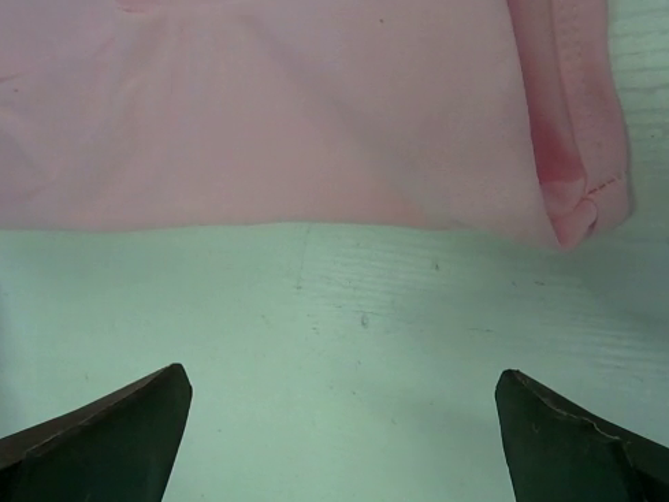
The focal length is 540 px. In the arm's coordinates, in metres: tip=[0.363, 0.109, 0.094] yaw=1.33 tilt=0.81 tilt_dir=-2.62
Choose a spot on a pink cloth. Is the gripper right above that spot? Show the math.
Pink cloth: at (92, 107)
Spot straight below the gripper: (468, 309)
Gap right in the image: about -0.242 m
Gap up in the image: about 0.079 m
Image right, in the arm's axes = (cos(yaw), sin(yaw)) = (cos(1.33), sin(1.33)) = (0.238, 0.971)
Image up, in the arm's axes = (-sin(yaw), cos(yaw)) = (-0.971, 0.238)
Move = gap right * image right + gap up * image up = -0.242 * (0.238, 0.971) + 0.079 * (-0.971, 0.238) = (-0.134, -0.216) m
Target = tip + move = (0.363, 0.109) + (-0.134, -0.216) = (0.229, -0.107) m
Distance to move = sqrt((-0.134)^2 + (-0.216)^2) = 0.254 m
Lined up (within 0.02 m)? 0.254 >= 0.02, so no
